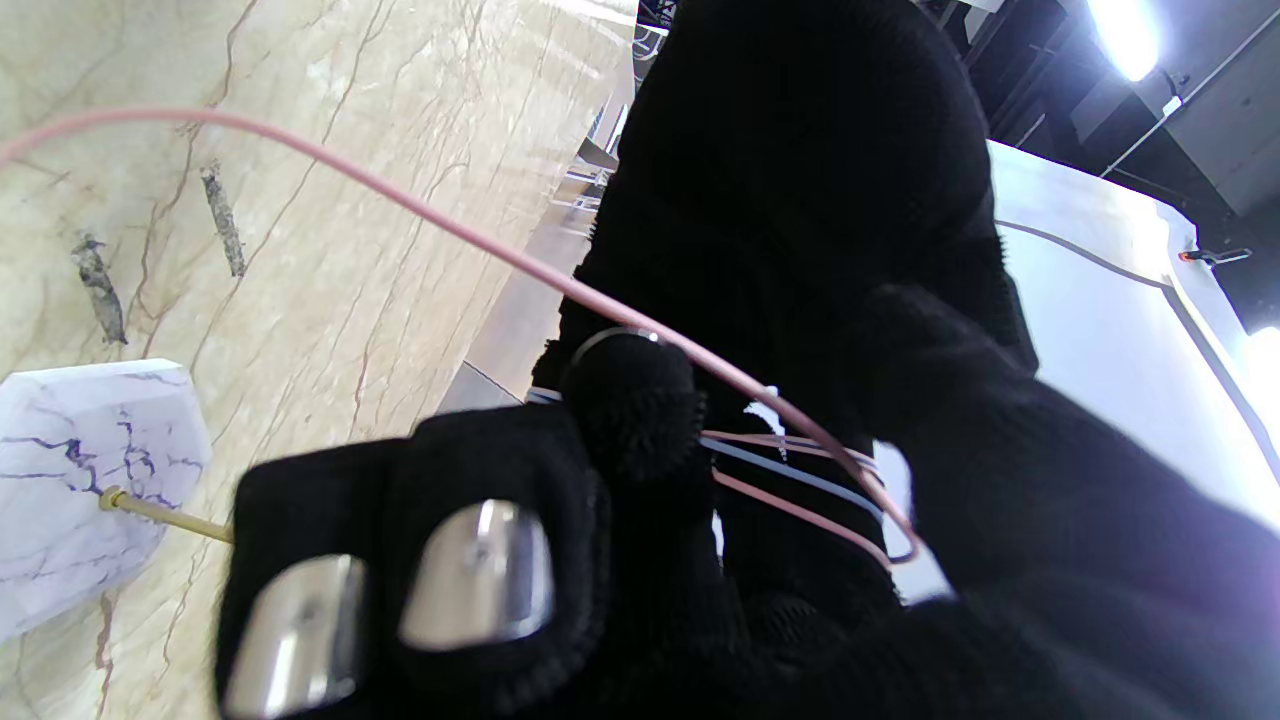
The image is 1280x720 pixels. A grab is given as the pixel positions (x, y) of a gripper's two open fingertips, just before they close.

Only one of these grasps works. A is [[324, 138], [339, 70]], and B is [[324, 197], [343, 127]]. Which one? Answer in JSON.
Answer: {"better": "B", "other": "misses"}

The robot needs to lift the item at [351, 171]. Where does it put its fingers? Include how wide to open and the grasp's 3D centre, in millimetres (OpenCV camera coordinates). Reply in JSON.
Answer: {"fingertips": [[344, 198], [358, 148]], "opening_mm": 27, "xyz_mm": [-152, -98, 286]}

